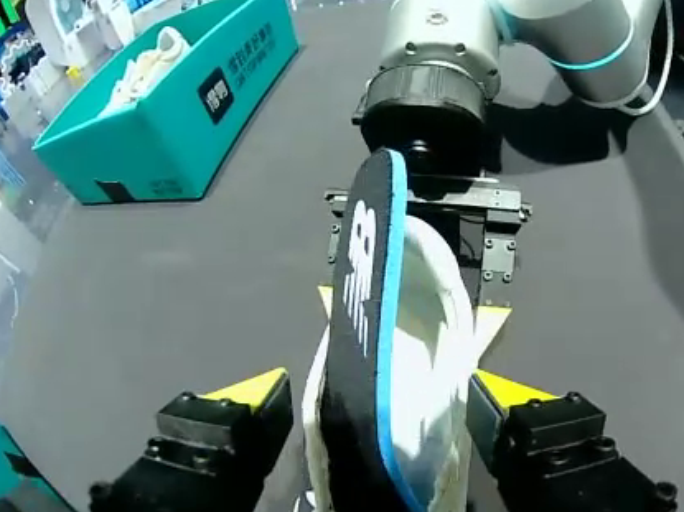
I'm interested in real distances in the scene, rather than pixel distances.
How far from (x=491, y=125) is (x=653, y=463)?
37.3 centimetres

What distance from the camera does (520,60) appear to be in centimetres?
41.8

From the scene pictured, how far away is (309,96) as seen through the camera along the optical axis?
17.79 inches

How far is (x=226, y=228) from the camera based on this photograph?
34.9 cm

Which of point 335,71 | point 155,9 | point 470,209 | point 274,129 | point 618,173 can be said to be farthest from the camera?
point 155,9

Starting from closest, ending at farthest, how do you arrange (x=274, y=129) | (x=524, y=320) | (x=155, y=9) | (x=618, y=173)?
(x=524, y=320) < (x=618, y=173) < (x=274, y=129) < (x=155, y=9)

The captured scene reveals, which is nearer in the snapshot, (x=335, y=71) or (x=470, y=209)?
(x=470, y=209)

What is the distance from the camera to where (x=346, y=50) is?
51.4 centimetres

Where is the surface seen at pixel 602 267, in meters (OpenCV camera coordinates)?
(0.217, 0.011, 0.234)

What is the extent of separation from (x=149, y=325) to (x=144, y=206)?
0.590 ft

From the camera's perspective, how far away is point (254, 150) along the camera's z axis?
0.409 metres

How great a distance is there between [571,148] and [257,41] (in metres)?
0.437

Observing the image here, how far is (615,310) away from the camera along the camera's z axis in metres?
0.212

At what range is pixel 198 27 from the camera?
52.3 cm

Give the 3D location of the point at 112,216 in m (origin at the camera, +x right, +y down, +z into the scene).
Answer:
(-0.333, -0.053, 0.421)

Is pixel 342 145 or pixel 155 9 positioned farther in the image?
pixel 155 9

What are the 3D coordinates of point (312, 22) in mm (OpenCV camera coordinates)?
(-84, -507, 638)

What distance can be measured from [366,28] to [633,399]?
68.4cm

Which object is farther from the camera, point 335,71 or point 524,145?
point 335,71

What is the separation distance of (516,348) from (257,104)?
44.9 centimetres

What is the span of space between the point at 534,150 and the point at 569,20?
0.165m

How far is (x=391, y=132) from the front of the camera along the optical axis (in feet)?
0.553

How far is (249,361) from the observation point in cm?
26.7
